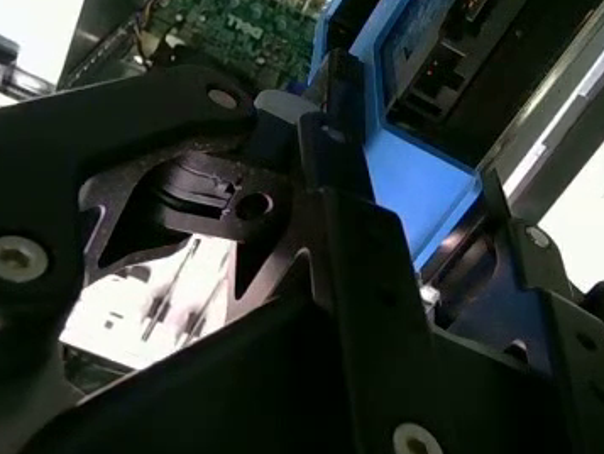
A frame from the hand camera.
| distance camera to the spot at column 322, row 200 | 9.5 centimetres |
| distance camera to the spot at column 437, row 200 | 13.9 centimetres |
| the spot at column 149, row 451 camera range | 6.4 centimetres |
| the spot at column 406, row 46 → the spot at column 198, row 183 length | 6.3 centimetres |
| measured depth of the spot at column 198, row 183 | 10.7 centimetres |
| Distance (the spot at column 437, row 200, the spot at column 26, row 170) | 8.4 centimetres |
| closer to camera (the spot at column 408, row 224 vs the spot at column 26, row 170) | The spot at column 26, row 170 |
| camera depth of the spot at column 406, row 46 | 14.3 centimetres |
